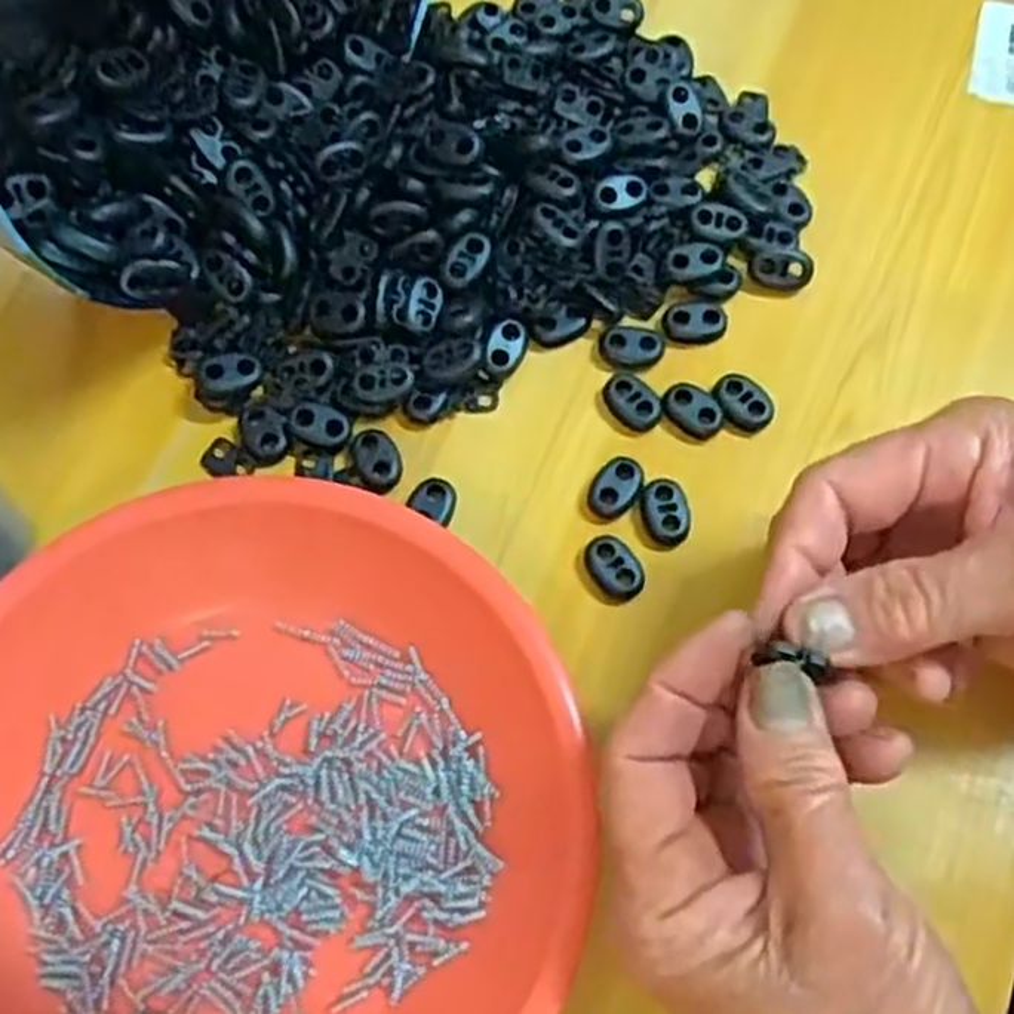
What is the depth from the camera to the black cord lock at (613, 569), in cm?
32.6
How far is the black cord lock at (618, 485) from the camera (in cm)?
33.4
